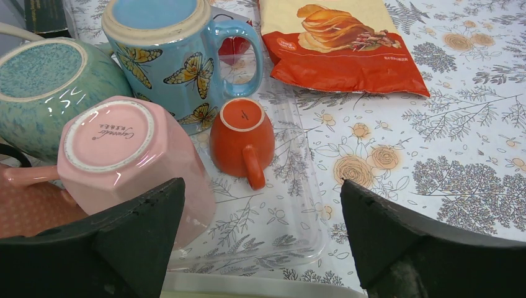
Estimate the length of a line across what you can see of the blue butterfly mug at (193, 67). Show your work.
Actual size ≈ 12.3 cm
Endpoints: (121, 67), (262, 67)
Size in the image = 262 − 121 = 141 px
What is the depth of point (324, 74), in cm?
30.1
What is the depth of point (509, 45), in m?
0.382
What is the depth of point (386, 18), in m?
0.371
